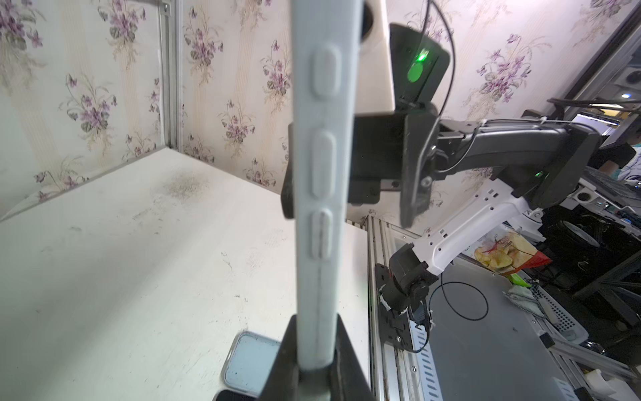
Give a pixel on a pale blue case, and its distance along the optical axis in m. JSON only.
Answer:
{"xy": [248, 361], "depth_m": 0.357}

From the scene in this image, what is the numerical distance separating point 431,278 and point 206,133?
0.772 m

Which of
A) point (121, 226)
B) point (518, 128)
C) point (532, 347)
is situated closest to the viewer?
point (518, 128)

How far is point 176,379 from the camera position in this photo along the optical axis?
0.315m

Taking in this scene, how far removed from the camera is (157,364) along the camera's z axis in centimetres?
32.0

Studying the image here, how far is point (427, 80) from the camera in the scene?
0.228m

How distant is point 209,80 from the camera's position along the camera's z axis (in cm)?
69.0

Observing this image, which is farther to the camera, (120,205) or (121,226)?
(120,205)

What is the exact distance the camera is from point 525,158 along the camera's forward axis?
316 mm

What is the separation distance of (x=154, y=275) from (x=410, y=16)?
769mm

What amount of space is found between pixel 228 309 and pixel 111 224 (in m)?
0.301

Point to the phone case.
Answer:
[320,174]

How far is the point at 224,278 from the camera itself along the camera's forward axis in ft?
1.483

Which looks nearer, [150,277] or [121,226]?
[150,277]

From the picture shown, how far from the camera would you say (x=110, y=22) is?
50.1cm

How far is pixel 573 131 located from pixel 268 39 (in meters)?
0.657

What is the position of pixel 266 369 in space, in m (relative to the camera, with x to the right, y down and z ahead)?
(-0.079, 0.254, 0.356)

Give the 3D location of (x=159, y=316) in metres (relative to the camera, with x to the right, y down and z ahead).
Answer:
(-0.254, 0.180, 0.366)

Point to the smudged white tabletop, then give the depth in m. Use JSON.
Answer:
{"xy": [138, 260], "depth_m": 0.424}

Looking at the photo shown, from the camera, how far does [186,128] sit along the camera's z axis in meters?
0.774
